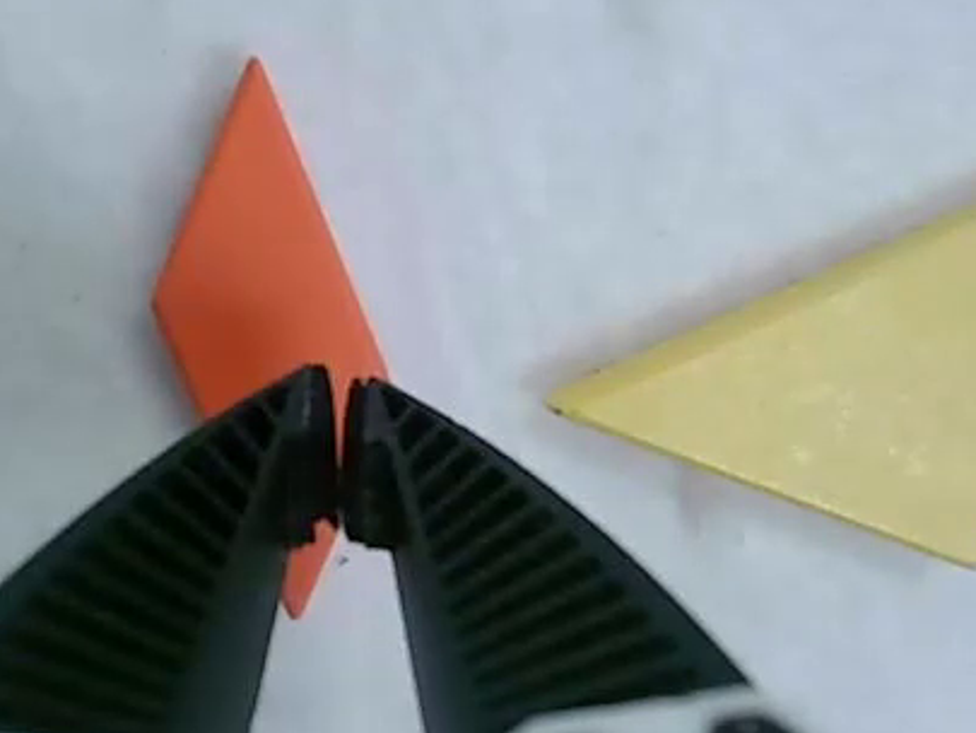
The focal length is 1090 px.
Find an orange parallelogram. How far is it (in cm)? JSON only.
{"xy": [256, 249], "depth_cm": 15.1}
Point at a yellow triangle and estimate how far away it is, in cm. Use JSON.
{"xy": [904, 379], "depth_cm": 16.1}
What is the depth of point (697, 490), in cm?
16.4
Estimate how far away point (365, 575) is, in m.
0.163
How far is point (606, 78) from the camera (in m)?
0.156
